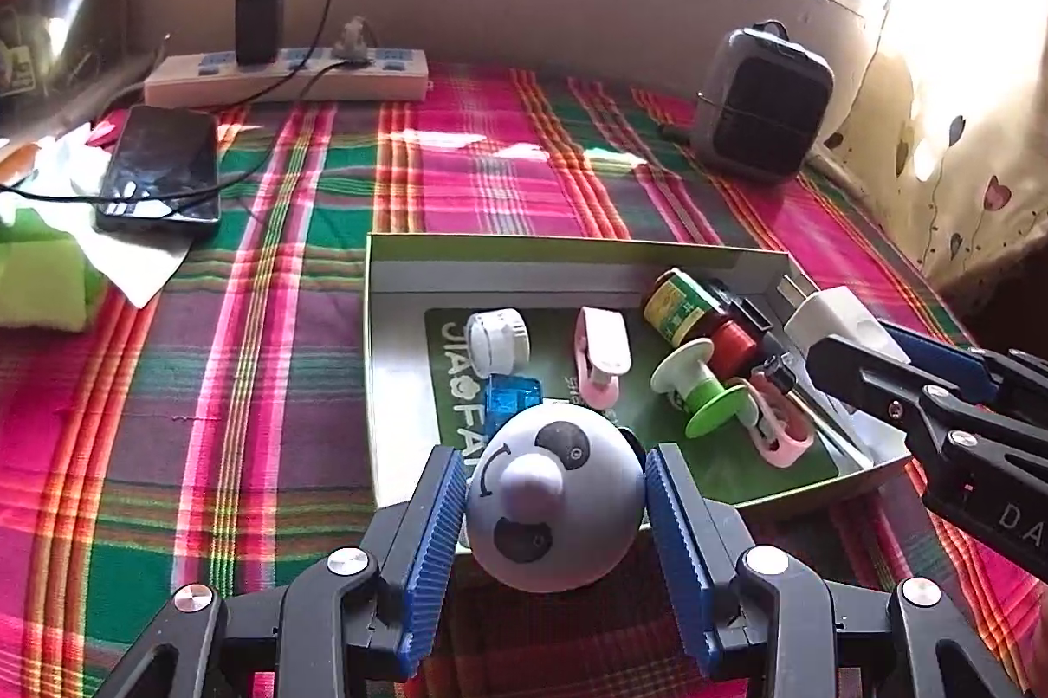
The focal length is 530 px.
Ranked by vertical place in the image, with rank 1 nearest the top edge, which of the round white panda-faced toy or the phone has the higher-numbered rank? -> The round white panda-faced toy.
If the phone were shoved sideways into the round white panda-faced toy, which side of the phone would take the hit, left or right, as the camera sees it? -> Right.
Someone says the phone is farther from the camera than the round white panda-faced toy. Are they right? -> Yes.
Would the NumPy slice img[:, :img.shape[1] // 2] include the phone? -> Yes.
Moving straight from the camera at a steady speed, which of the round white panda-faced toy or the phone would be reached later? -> The phone.
